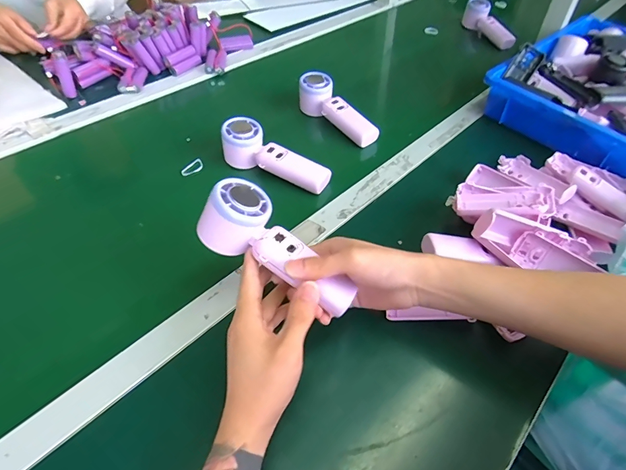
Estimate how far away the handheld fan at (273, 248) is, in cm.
36.8
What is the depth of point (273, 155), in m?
0.520
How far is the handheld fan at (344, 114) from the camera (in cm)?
63.4
